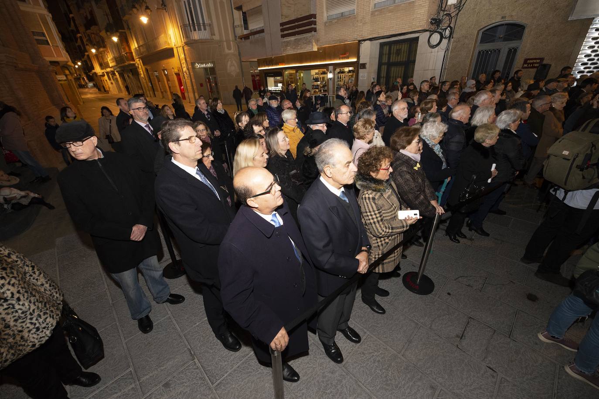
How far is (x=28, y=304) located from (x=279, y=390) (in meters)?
1.93

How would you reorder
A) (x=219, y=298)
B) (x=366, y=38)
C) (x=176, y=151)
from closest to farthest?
(x=176, y=151), (x=219, y=298), (x=366, y=38)

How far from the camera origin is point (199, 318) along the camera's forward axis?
3.09m

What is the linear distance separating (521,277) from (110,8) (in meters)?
49.2

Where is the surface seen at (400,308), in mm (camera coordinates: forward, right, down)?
(3129, 1320, 1426)

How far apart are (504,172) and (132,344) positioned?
5912 mm

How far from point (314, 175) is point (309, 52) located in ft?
63.7

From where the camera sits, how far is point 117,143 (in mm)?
6938

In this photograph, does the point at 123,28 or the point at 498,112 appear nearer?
the point at 498,112

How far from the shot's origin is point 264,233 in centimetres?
174

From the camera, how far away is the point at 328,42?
56.2 feet

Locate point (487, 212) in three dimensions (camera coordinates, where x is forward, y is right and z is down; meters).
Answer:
(4.29, 3.37, 0.23)

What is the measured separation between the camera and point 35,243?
189 inches

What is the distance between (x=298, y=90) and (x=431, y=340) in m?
22.1

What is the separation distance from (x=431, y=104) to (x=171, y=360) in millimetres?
6341

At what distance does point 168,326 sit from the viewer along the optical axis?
9.83 ft

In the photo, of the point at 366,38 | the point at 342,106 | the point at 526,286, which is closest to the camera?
the point at 526,286

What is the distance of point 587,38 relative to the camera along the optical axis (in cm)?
983

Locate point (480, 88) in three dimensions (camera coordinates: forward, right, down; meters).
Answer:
(10.38, 7.84, -4.82)

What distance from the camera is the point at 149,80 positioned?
33125 mm

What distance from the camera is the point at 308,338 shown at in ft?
9.12

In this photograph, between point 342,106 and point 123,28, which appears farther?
point 123,28

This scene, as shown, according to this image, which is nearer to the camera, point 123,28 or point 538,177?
point 538,177
